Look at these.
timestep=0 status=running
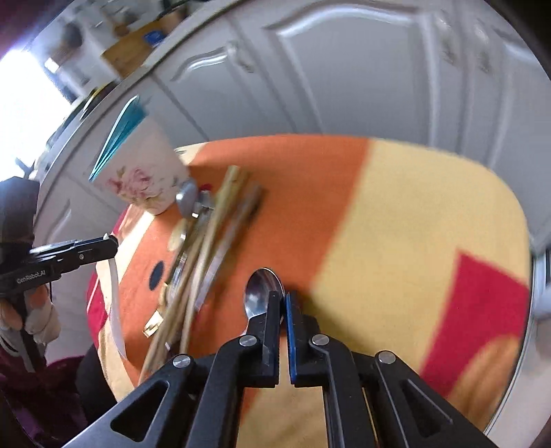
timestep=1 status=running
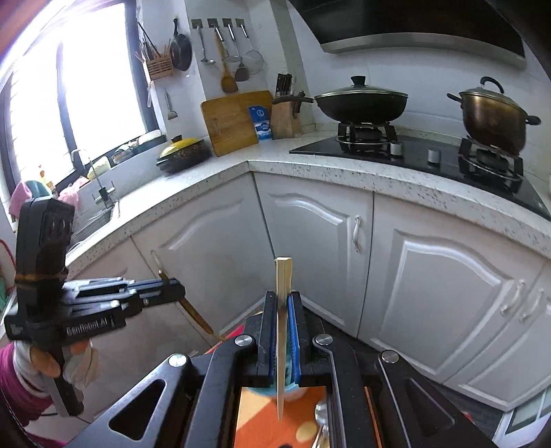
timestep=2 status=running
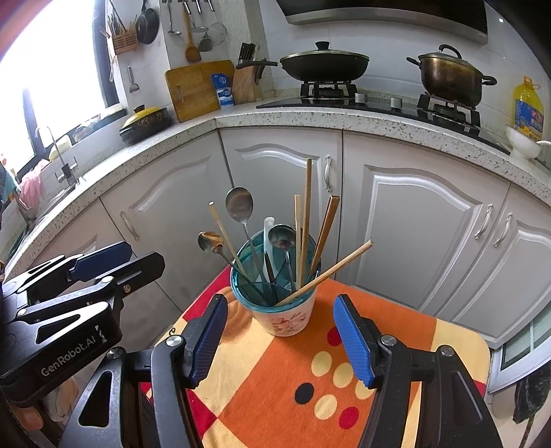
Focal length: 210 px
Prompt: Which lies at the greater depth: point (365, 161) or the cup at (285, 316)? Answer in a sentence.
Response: In this photo, of point (365, 161) and the cup at (285, 316), the more distant one is point (365, 161).

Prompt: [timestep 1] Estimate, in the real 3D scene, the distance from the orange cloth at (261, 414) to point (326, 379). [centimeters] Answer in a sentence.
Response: Measured point to point, the orange cloth at (261, 414) and point (326, 379) are 34.0cm apart.

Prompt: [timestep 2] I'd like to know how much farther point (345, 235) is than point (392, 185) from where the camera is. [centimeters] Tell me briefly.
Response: Depth-wise, point (345, 235) exceeds point (392, 185) by 20.6cm.

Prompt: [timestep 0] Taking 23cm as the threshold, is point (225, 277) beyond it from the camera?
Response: No

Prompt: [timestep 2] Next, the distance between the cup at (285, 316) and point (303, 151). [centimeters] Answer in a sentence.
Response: The estimated distance from point (303, 151) to the cup at (285, 316) is 46.0cm.

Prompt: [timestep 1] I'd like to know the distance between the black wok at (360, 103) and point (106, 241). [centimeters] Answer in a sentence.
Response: Going straight from the black wok at (360, 103) to point (106, 241) covers 80.8cm.

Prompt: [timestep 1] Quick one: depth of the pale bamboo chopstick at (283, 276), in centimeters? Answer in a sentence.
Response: The distance from the camera to the pale bamboo chopstick at (283, 276) is 11.5cm.

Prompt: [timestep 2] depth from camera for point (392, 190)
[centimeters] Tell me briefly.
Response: The camera sees point (392, 190) at a depth of 46.8cm.

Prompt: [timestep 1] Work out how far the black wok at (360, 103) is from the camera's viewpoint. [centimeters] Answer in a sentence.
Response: The black wok at (360, 103) has a depth from the camera of 47.0cm.

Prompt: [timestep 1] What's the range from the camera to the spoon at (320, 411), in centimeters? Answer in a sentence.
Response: The estimated depth of the spoon at (320, 411) from the camera is 26.4cm.

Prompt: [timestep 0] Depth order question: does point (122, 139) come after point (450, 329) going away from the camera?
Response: Yes

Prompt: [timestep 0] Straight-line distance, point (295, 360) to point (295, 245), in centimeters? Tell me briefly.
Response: Point (295, 245) lies at a distance from point (295, 360) of about 9.4cm.

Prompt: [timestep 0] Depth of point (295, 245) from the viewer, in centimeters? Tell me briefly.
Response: The depth at point (295, 245) is 15.3cm.

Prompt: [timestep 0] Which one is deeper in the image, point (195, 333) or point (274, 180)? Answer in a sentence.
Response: Of point (274, 180) and point (195, 333), the more remote from the camera is point (274, 180).

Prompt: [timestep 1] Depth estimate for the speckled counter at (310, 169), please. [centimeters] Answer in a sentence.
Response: From the lens, the speckled counter at (310, 169) is about 50.2cm away.

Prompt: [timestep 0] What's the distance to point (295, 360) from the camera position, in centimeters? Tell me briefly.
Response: Point (295, 360) lies at roughly 7.0cm from the camera.

